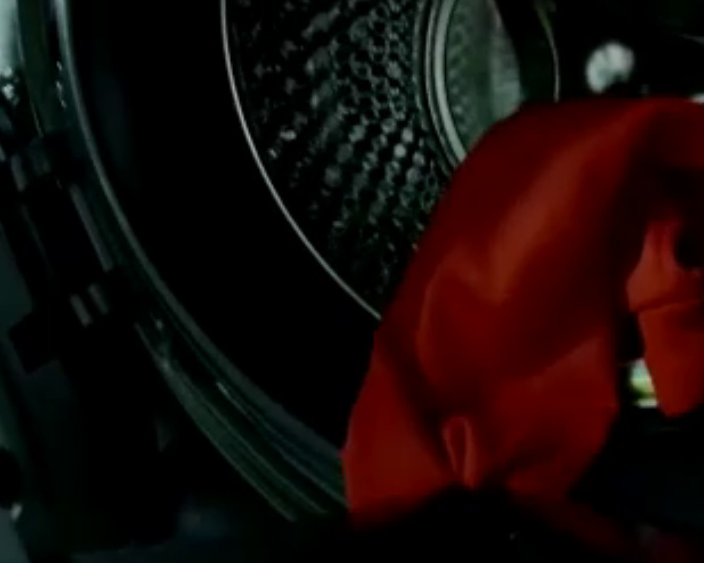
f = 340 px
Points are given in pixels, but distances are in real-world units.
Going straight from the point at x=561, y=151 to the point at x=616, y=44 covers 16 in.
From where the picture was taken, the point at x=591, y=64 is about 13 in away.
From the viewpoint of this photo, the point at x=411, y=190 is 17 in away.
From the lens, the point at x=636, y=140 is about 3 in away.
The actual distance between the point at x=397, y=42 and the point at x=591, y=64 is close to 10 in.
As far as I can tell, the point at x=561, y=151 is 4 in from the camera.
